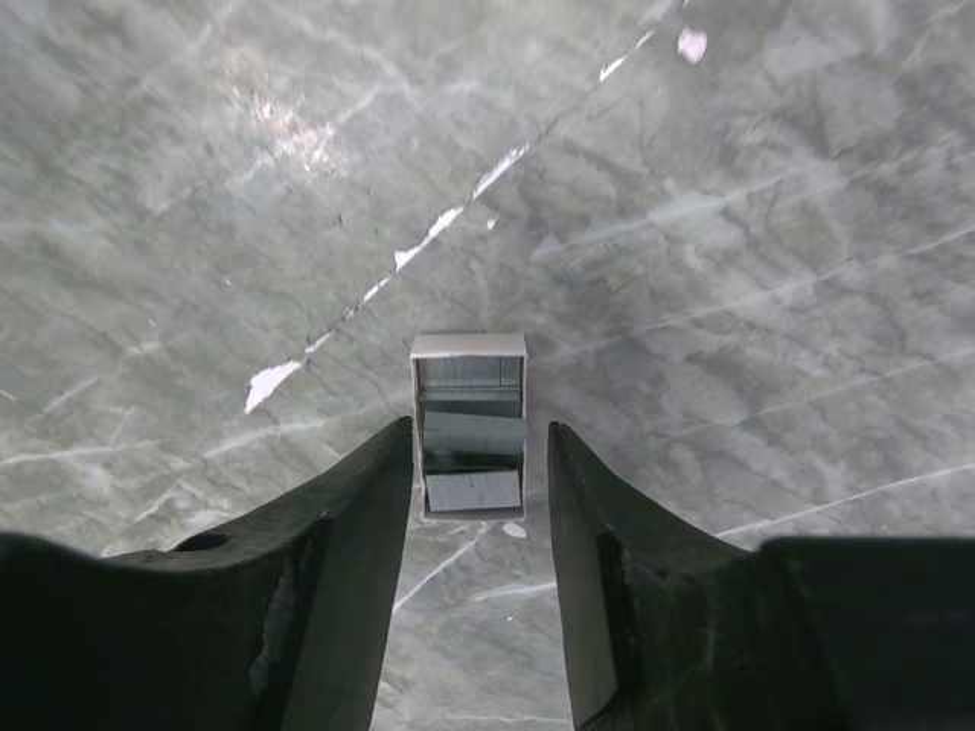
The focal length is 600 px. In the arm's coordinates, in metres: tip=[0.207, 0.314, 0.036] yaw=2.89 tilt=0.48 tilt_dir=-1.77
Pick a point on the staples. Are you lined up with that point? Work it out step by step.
Staples: at (468, 379)
Spot straight below the gripper: (479, 417)
Gap right in the image ≈ -0.002 m
Gap up in the image ≈ 0.010 m
Image right, in the arm's axes = (cos(yaw), sin(yaw)) = (cos(2.89), sin(2.89)) = (-0.969, 0.249)
Image up, in the arm's axes = (-sin(yaw), cos(yaw)) = (-0.249, -0.969)
Move = gap right × image right + gap up × image up = -0.002 × (-0.969, 0.249) + 0.010 × (-0.249, -0.969) = (-0.001, -0.010) m
Target = tip + move = (0.207, 0.314) + (-0.001, -0.010) = (0.206, 0.304) m
Length of the move = √((-0.001)² + (-0.010)²) = 0.010 m
Lined up (within 0.02 m)? 0.010 < 0.02, so yes
